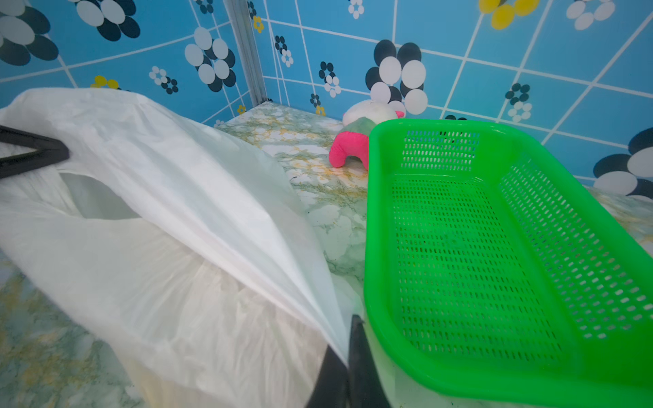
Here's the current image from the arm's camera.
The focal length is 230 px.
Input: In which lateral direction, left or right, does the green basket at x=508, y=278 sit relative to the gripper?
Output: right
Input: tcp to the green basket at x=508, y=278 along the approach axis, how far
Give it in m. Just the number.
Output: 0.159
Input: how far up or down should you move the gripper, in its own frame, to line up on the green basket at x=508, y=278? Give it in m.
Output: down by 0.137
